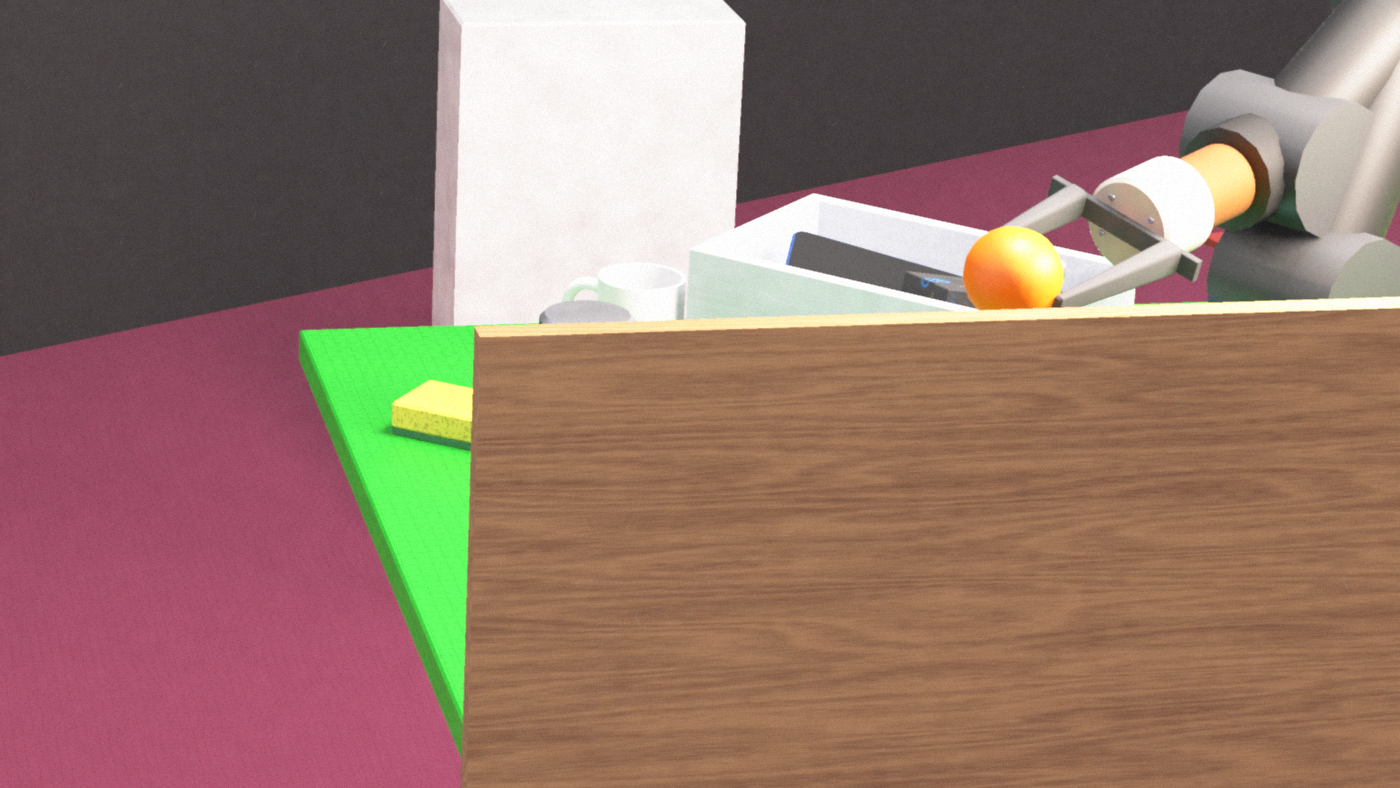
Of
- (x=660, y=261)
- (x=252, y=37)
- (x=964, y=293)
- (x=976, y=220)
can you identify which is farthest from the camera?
(x=976, y=220)

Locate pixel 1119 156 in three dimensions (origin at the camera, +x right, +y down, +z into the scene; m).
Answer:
(0.827, -0.468, 7.081)

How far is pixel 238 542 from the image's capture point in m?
5.000

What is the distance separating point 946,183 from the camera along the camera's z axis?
6.843 metres

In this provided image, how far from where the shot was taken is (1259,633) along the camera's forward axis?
92.03 inches

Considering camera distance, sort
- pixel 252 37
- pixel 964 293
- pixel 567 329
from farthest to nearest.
1. pixel 252 37
2. pixel 964 293
3. pixel 567 329

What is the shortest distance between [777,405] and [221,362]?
358.6 cm

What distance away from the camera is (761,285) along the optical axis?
284.1 centimetres

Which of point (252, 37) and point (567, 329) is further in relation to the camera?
point (252, 37)

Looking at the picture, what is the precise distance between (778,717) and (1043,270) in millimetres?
341

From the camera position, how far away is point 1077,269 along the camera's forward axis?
290.2 cm

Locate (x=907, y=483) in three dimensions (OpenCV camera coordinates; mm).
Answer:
(129, 56, 2239)

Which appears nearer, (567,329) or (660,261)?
(567,329)

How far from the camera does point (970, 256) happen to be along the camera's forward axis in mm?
2360

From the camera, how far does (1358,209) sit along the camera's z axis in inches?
100.96

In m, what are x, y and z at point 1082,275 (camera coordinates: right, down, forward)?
(0.309, -0.096, 2.901)

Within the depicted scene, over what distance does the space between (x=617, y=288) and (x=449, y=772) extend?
1587mm

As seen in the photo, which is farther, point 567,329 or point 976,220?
point 976,220

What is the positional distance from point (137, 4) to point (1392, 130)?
3.405m

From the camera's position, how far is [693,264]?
2870 millimetres

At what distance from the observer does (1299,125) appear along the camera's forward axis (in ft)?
8.295

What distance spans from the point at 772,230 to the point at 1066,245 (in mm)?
3606

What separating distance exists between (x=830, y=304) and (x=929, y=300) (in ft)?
0.276
